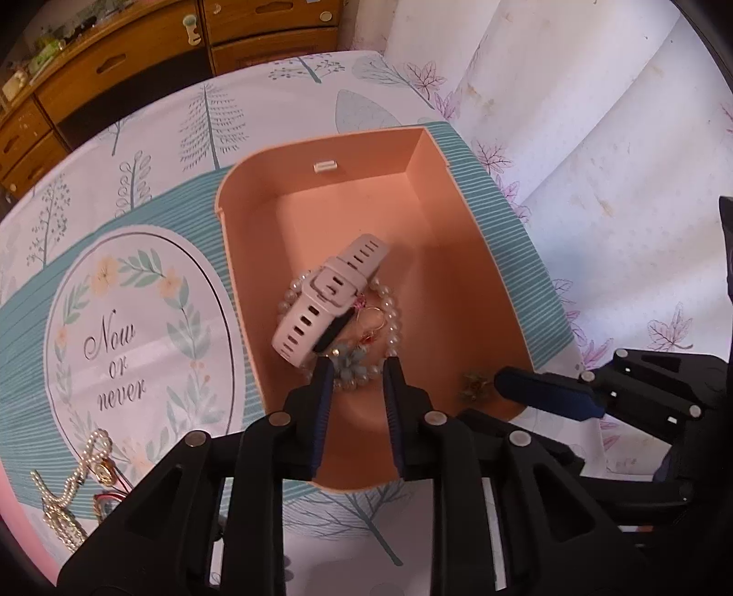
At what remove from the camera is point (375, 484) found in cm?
10.0

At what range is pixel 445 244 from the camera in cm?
17.9

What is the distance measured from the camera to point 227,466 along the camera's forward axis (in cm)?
6.1

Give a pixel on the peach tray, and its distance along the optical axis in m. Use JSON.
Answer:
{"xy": [458, 215], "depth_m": 0.156}

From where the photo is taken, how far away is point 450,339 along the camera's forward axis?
170 millimetres

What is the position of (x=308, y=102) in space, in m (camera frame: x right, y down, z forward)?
(-0.049, -0.175, 0.220)

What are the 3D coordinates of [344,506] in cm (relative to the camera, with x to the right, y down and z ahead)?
(-1.0, 13.2, 13.3)

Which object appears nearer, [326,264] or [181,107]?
[326,264]

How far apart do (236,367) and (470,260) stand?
0.497ft

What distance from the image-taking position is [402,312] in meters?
0.171

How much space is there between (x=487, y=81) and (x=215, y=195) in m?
0.364

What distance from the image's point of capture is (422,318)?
0.172 meters

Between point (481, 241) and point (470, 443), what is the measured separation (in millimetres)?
109

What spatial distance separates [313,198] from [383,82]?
0.602 feet

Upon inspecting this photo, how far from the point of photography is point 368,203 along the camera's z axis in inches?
7.49

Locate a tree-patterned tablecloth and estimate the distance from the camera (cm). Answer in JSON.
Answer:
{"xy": [274, 96], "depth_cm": 21.9}

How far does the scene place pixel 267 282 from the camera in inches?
6.33

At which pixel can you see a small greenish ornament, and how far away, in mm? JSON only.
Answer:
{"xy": [476, 383], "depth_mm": 154}

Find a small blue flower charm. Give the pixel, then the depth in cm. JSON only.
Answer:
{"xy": [352, 360], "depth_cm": 15.3}

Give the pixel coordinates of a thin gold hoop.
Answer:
(374, 316)

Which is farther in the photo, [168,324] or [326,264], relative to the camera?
[168,324]

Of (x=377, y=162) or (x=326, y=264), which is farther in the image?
(x=377, y=162)

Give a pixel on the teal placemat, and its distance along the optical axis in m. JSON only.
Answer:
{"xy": [192, 215], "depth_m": 0.172}
